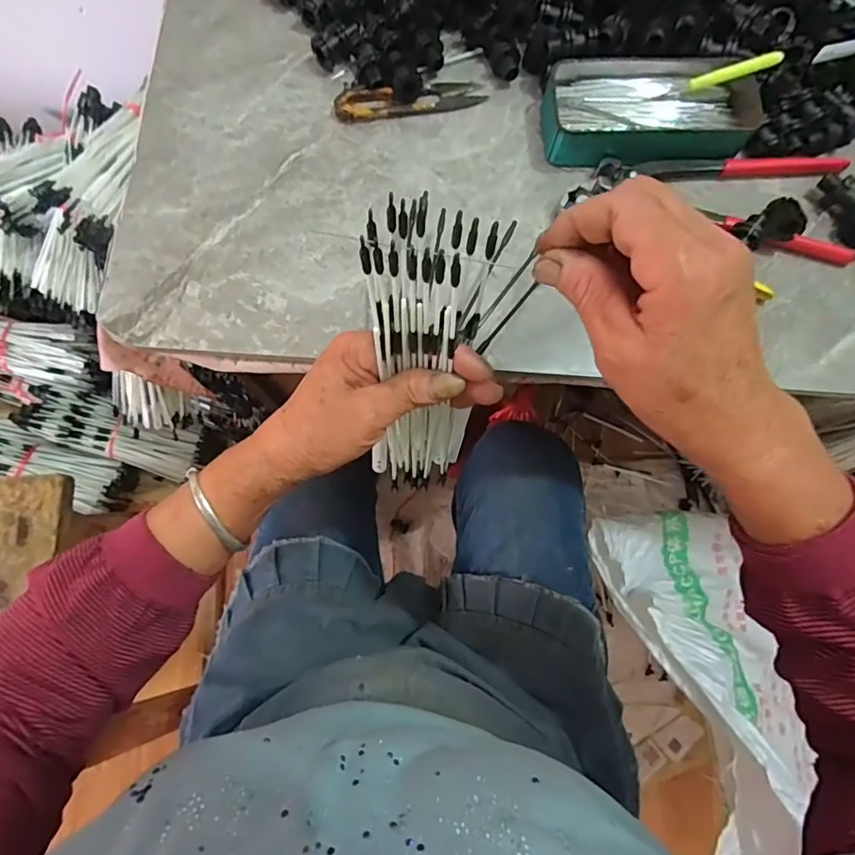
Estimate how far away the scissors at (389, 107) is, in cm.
41.1
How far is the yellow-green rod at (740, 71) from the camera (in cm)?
39.1
